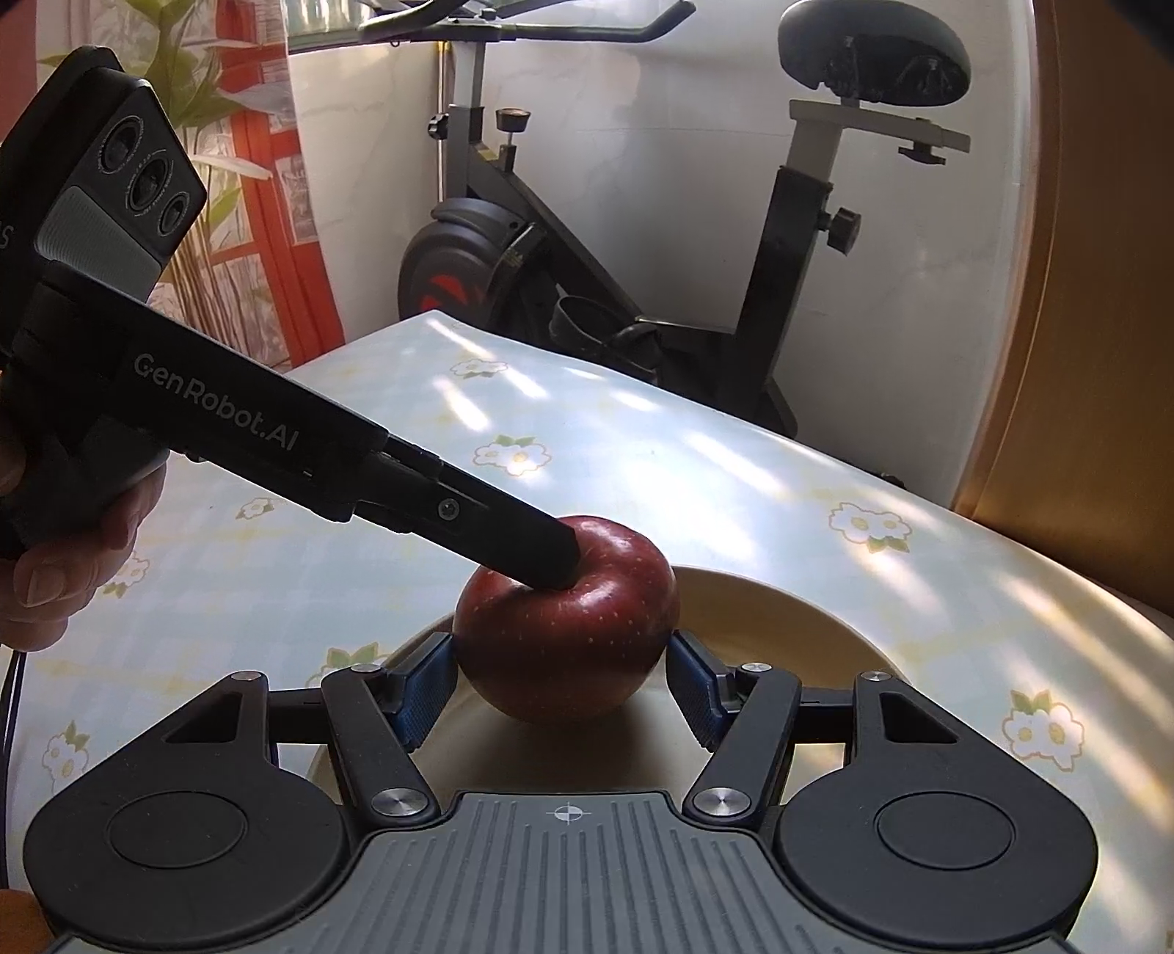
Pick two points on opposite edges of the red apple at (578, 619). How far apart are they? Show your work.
Actual size ≈ 5.8 cm
Endpoints: (471, 683), (670, 565)
Size in the image = sqrt((670 - 471)^2 + (683 - 565)^2) = 231 px
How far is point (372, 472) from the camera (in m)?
0.100
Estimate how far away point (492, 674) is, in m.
0.127
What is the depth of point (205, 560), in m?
0.269
